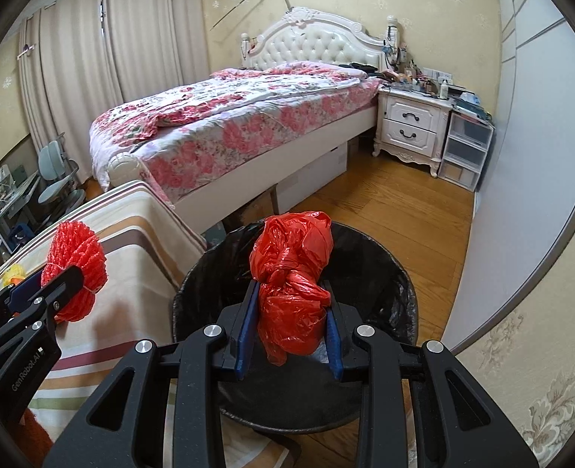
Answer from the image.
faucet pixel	not found
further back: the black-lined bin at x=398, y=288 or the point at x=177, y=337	the black-lined bin at x=398, y=288
